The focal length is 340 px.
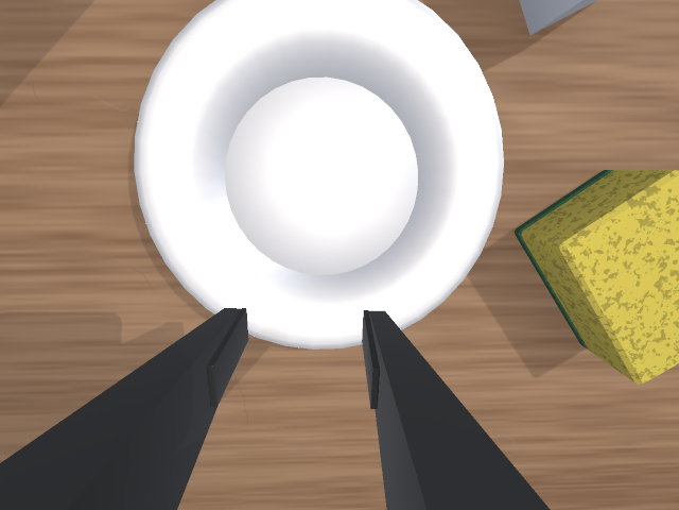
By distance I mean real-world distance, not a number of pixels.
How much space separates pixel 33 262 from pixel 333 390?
17.9cm

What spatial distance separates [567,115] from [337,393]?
19.5cm

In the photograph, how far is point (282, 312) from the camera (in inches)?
7.05

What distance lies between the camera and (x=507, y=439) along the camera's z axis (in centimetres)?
21.7

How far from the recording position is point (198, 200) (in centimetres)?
16.7

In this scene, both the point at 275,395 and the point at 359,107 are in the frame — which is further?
the point at 275,395

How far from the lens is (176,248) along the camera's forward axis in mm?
167

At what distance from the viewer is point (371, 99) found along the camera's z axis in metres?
0.16

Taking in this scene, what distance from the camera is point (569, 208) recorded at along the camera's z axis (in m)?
0.17

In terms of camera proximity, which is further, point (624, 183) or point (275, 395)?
point (275, 395)

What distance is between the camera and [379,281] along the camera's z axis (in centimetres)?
18.0

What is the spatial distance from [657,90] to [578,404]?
0.18 metres

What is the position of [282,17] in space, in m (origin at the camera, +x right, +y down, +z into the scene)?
(-0.024, -0.101, 0.146)

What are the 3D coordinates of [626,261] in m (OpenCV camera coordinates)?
(0.124, 0.003, 0.147)

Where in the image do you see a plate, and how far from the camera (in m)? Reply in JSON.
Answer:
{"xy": [318, 164], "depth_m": 0.169}

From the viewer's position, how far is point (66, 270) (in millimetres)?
183

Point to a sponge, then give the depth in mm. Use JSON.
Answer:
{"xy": [614, 267], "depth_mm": 148}

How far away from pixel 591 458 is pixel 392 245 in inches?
7.81
